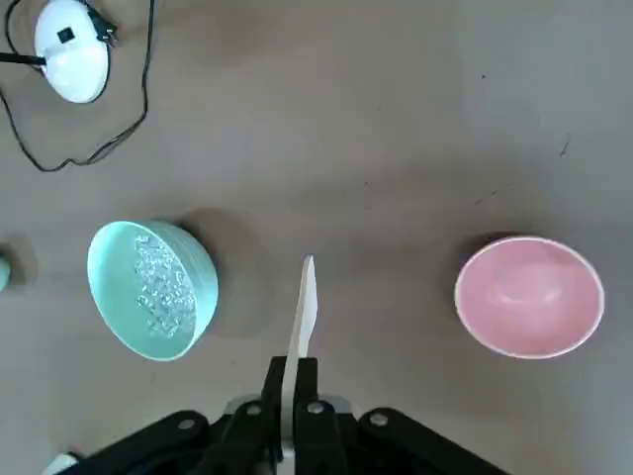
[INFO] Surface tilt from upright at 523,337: 28°
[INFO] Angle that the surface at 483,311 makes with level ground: 64°
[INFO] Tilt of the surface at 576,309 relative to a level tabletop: 59°
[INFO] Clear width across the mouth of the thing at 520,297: 11 cm
